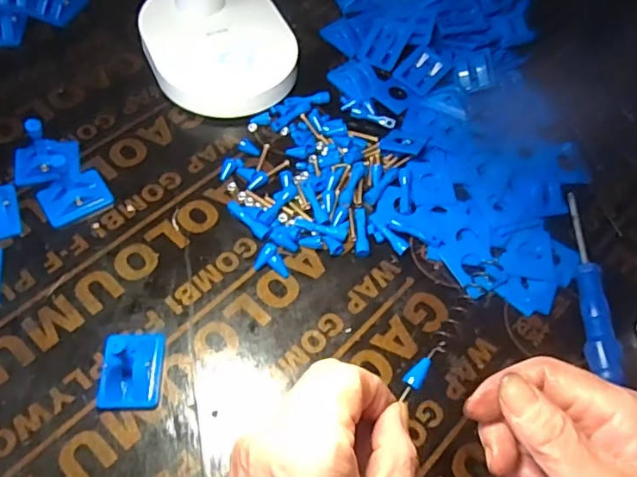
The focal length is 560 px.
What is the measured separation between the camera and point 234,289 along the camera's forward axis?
375mm

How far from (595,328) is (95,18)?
0.491 meters

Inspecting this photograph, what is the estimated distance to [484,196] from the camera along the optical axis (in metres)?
0.425

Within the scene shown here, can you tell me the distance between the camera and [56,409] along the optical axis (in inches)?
12.84

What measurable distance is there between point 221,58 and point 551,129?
0.278 meters

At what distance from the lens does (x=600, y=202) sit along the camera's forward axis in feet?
1.423

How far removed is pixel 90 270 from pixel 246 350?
0.120 metres

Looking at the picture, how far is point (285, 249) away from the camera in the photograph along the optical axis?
393 mm

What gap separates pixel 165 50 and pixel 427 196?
0.246m

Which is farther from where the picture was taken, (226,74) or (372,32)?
(372,32)

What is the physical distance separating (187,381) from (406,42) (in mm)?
347

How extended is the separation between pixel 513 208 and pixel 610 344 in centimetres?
11.7

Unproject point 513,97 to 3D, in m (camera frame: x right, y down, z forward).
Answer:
(0.167, -0.121, 0.480)

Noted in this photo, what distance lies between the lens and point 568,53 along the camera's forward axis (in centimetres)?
52.7

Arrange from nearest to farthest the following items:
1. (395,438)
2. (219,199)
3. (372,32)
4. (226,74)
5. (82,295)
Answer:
(395,438)
(82,295)
(219,199)
(226,74)
(372,32)

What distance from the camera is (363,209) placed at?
1.356 ft

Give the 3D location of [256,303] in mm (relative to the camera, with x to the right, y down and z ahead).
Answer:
(-41, 43, 370)

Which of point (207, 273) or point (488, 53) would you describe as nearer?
point (207, 273)

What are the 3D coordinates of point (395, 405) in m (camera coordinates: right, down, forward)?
(0.036, 0.078, 0.261)

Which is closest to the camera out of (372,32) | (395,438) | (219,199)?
(395,438)

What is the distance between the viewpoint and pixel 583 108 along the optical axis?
1.564 feet

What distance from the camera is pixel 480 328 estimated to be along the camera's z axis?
37.1cm
